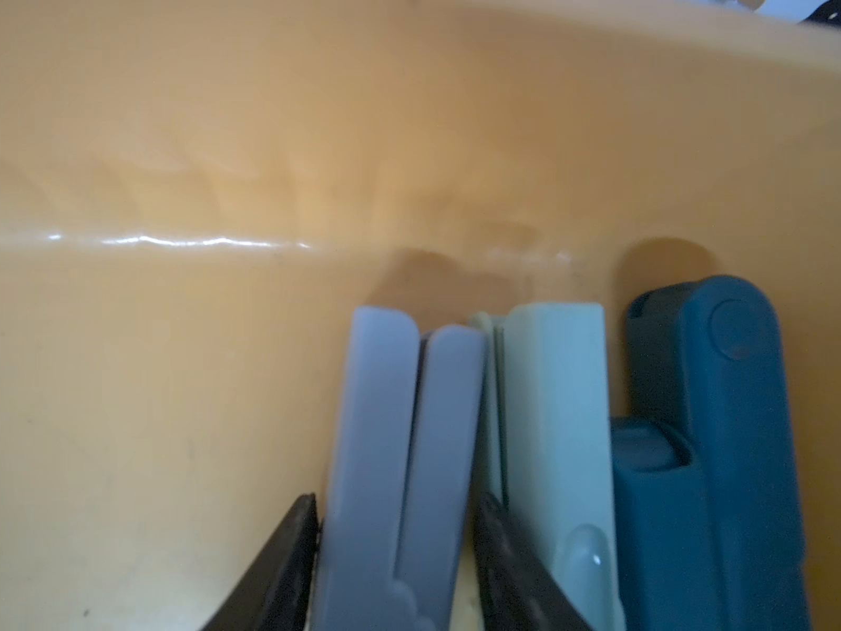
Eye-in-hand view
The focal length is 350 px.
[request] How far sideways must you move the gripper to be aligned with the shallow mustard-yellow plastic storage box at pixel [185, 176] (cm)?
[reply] 5.1 to the left
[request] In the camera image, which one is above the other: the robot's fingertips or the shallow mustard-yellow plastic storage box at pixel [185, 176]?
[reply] the shallow mustard-yellow plastic storage box at pixel [185, 176]
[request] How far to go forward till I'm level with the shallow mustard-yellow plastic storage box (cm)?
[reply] 2.5
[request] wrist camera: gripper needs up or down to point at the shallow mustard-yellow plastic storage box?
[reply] up
